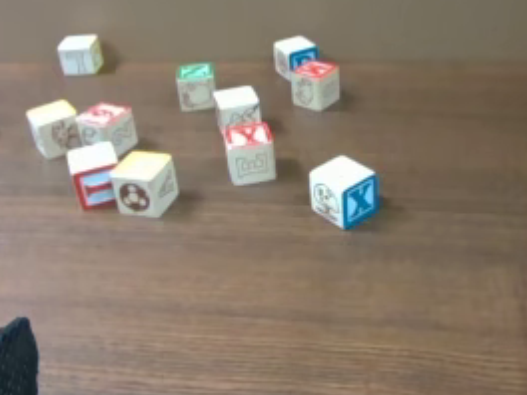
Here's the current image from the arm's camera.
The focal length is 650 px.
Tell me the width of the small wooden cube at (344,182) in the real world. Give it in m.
I'd say 0.041 m.
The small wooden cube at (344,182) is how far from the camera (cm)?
Roughly 39.5 cm from the viewpoint.
